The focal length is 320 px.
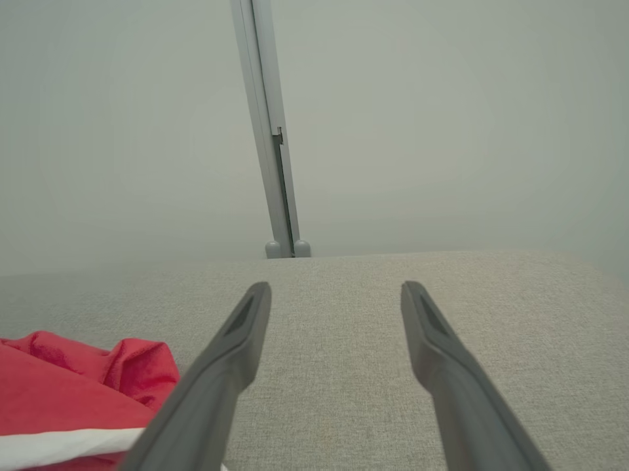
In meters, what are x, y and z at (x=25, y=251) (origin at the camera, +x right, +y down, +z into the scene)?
(-0.782, 0.044, 0.892)

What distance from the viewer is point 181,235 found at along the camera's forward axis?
0.831 m

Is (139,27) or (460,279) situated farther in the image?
(139,27)

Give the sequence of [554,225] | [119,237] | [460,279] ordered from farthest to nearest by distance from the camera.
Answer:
[119,237] → [554,225] → [460,279]

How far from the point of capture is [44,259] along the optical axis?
35.39 inches

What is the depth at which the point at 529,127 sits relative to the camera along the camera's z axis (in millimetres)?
642

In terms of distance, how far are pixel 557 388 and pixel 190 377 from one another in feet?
0.955

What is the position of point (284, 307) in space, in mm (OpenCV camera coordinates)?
(-34, 81, 356)

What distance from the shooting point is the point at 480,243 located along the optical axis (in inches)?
30.11

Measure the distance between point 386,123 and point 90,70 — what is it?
0.600m

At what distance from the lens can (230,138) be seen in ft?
2.346

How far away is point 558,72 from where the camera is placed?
1.948ft

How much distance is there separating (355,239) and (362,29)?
428mm

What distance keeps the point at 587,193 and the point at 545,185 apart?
99 mm

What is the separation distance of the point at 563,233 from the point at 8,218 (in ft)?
4.520

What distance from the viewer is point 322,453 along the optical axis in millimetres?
209

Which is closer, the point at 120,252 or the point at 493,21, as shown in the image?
the point at 493,21

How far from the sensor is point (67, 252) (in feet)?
2.897

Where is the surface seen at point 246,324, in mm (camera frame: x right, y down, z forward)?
(-18, 24, 84)

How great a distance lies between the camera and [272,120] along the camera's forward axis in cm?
69.4

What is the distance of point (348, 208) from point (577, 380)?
0.567m

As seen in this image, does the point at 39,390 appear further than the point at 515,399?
No

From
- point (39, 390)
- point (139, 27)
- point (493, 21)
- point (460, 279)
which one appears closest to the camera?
point (39, 390)
